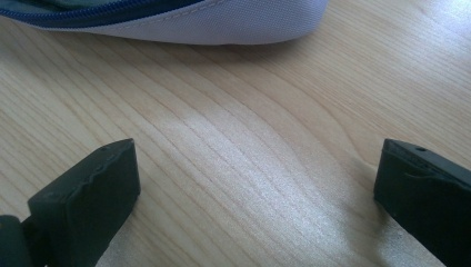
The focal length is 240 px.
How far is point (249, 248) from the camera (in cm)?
8.6
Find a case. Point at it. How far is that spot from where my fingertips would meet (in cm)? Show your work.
Where the fingertips would meet: at (253, 151), depth ≈ 11.2 cm
Case: at (222, 25), depth ≈ 9.8 cm
Ahead = object depth - fingertip depth = 9.8 - 11.2 = -1.4 cm
Right of the fingertips ≈ -1.4 cm
Down from the fingertips ≈ -5.3 cm
Straight-line distance = sqrt(ahead^2 + right^2 + down^2) = sqrt((-1.4)^2 + (-1.4)^2 + (-5.3)^2) = 5.7 cm
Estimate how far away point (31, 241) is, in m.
0.048
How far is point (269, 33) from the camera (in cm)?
10.7
